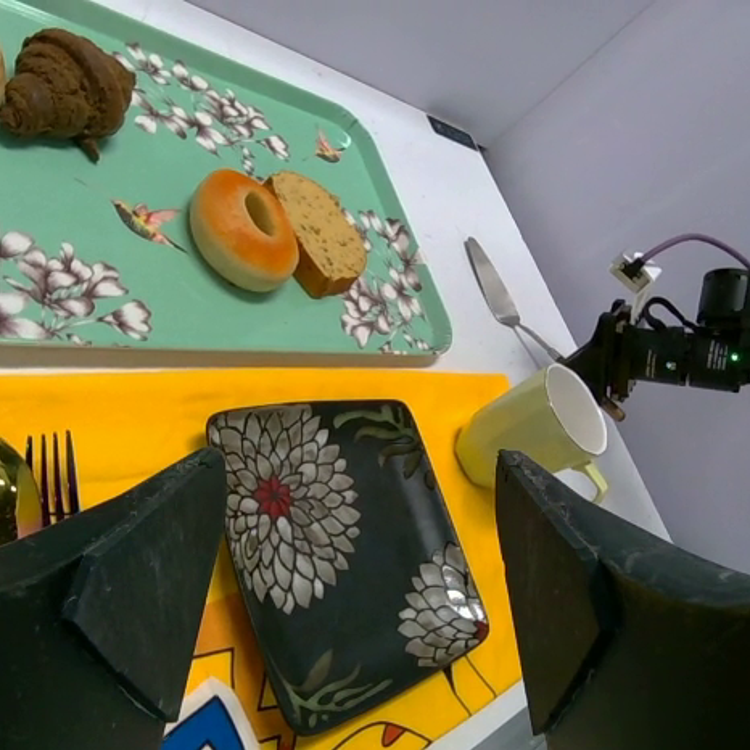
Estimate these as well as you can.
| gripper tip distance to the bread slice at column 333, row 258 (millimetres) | 406 |
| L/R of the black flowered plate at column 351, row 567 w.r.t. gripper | left |
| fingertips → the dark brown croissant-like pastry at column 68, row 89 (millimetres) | 375 |
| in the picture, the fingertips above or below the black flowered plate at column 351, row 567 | above |
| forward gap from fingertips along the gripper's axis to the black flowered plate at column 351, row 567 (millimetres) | 95 |
